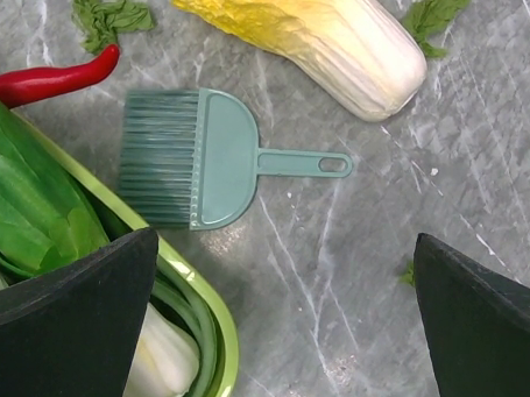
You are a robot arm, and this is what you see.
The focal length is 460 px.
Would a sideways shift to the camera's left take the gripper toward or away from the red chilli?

Toward.

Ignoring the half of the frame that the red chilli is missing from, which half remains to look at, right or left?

Left.

